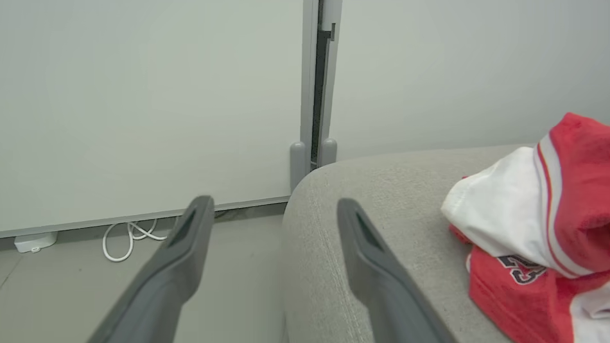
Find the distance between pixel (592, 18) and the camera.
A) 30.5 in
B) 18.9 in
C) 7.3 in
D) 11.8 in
A)
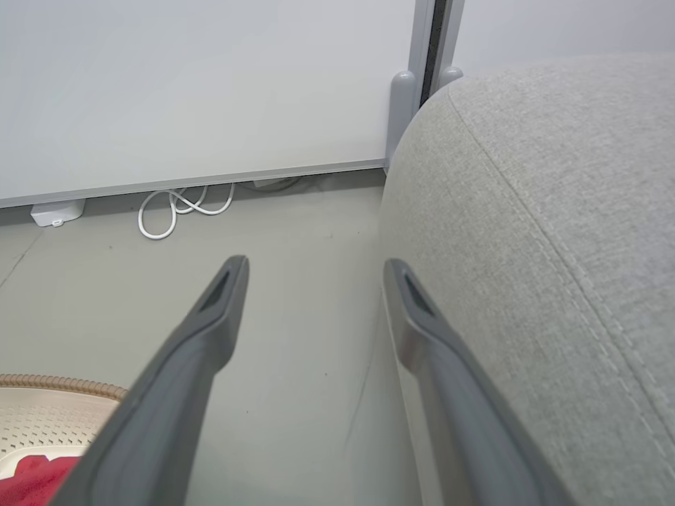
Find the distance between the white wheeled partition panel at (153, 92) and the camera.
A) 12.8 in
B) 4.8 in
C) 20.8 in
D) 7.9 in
C)
